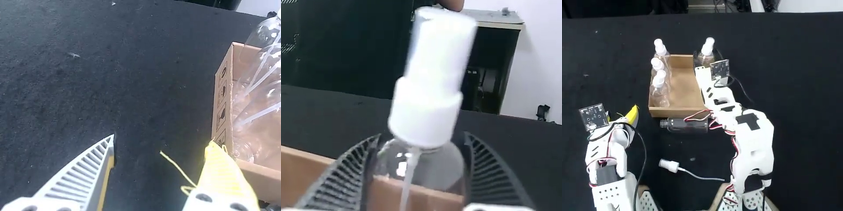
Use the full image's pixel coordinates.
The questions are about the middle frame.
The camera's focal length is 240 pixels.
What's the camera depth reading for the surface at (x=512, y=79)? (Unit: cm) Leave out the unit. 146.3
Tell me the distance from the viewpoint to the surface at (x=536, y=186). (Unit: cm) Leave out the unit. 21.8
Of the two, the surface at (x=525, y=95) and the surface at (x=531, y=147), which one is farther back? surface at (x=525, y=95)
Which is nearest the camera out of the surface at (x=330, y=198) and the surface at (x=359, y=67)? surface at (x=330, y=198)
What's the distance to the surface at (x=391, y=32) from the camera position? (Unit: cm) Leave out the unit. 59.1
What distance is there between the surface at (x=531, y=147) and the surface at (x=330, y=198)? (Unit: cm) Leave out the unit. 22.9
